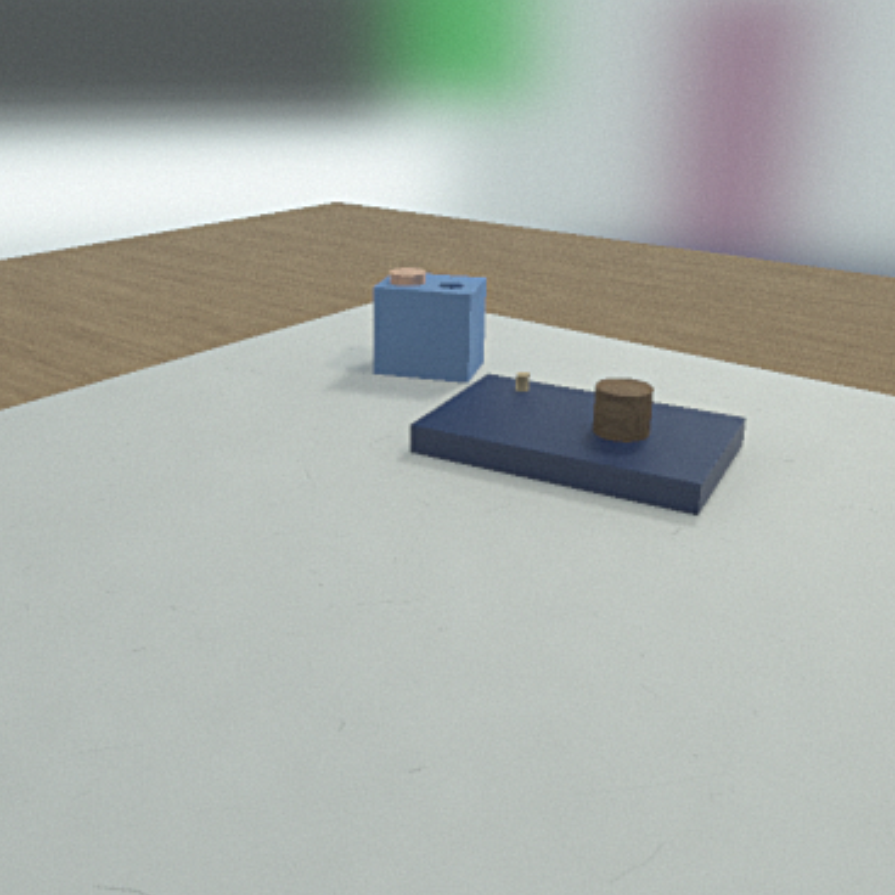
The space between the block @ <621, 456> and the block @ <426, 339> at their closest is 4 cm.
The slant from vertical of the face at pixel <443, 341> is 0 deg.
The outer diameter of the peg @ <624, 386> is 4 cm.
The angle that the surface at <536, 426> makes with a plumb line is 90 deg.
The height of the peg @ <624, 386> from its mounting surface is 3 cm.
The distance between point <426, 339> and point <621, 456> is 24 cm.
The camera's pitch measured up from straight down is 67 deg.
